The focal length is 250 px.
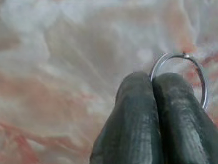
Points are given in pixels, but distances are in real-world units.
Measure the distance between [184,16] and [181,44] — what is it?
0.04 metres

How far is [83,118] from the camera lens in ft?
1.16

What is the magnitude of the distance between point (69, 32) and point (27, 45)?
0.05 m

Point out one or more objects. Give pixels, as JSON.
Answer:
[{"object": "metal key ring", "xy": [183, 55]}]

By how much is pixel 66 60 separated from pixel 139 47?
93mm

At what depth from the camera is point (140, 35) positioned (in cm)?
31.0

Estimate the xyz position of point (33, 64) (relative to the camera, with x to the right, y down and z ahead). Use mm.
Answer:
(-87, -20, 295)

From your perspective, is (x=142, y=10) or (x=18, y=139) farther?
(x=18, y=139)

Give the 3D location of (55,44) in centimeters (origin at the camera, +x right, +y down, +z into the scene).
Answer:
(-6.1, -4.3, 28.8)

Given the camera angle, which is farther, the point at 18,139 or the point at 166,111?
the point at 18,139

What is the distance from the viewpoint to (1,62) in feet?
0.93

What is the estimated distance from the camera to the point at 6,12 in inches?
10.17

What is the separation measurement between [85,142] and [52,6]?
0.672ft

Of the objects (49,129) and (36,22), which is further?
(49,129)

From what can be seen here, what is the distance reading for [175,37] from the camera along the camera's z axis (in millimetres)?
325

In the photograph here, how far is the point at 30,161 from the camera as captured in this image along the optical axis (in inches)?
14.55

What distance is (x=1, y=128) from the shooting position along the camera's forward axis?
0.33 metres

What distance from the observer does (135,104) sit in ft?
0.22
